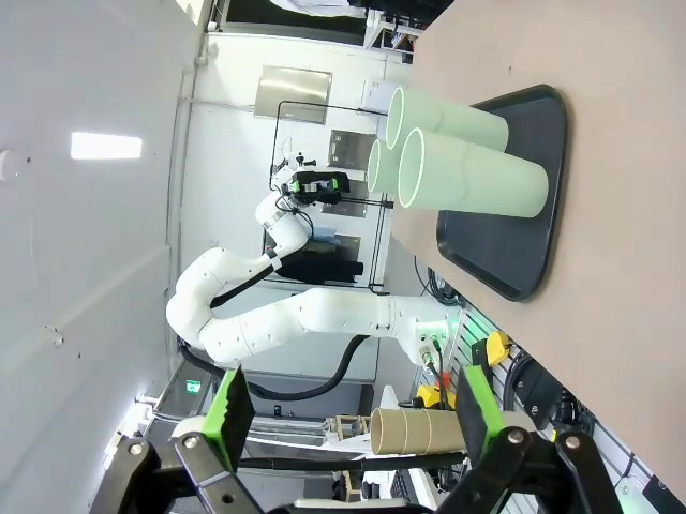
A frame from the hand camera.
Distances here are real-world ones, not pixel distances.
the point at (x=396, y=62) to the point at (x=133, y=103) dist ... 2.83 m
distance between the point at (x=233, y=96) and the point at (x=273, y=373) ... 3.28 m
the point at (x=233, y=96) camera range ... 3.97 m
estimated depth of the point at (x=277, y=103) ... 4.00 m
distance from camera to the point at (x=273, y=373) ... 4.54 m
